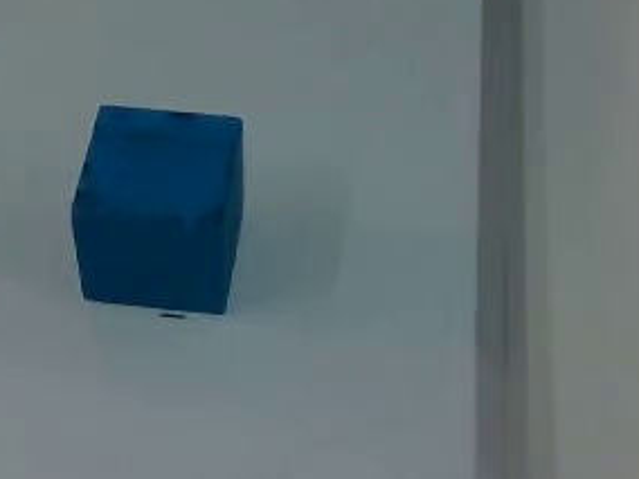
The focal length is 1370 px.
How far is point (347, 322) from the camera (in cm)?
47.7
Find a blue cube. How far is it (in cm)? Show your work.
Pixel: (158, 203)
Edge pixels: (148, 306), (166, 111)
Apparent size = √((166 − 148)² + (306 − 111)²) = 196 px
Actual size ≈ 6.8 cm
Distance from the camera = focal length × actual size ÷ apparent size = 1370 × 6.8 ÷ 196 = 47.5 cm
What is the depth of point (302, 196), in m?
0.515
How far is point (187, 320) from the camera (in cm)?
47.9
